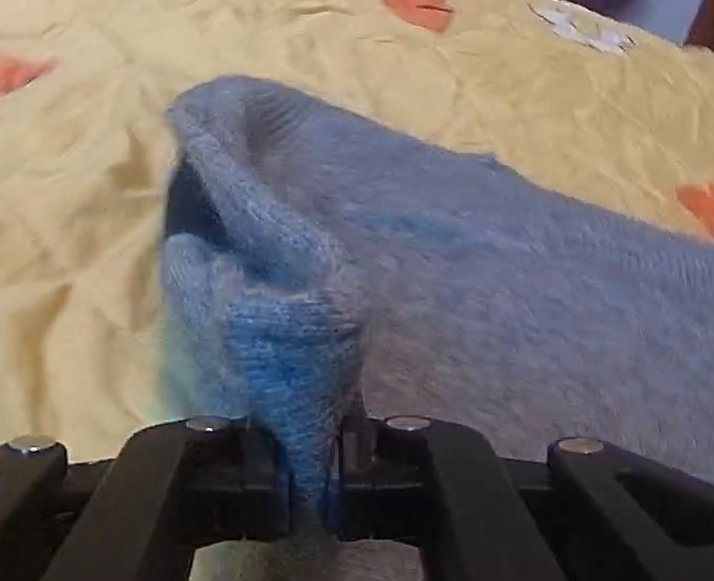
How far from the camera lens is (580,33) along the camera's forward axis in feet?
2.234

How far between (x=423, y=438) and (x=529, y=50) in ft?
1.766

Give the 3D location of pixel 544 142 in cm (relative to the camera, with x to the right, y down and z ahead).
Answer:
(11.3, -8.6, 46.5)

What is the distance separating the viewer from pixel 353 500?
103mm

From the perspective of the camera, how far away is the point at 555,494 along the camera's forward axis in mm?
95

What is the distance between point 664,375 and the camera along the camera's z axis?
28.0 centimetres

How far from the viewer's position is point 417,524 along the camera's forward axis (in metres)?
0.102

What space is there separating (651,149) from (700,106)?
0.142 metres

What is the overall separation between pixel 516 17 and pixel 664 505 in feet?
2.073

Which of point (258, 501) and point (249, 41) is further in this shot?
point (249, 41)

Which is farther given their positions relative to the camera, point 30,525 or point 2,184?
point 2,184

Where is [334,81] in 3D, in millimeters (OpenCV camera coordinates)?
(-13, -119, 449)

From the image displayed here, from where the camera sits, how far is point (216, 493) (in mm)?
99

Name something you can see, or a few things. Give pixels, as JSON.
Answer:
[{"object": "grey knitted garment", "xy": [581, 293]}]

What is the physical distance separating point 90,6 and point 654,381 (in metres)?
0.358

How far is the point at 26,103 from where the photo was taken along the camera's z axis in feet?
1.076

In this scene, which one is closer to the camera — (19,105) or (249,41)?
(19,105)

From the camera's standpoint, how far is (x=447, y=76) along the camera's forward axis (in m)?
0.506
